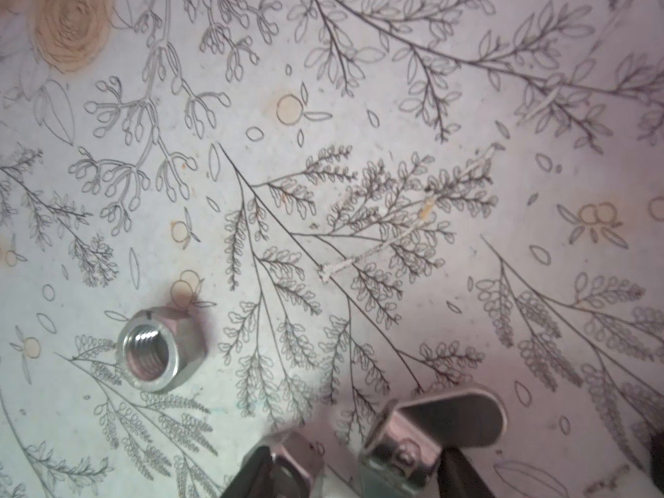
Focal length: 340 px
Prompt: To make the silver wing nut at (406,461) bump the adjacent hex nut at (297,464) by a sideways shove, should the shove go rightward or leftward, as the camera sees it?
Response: Leftward.

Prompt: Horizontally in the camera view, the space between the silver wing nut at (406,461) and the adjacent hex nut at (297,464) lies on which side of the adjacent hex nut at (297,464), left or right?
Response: Right.

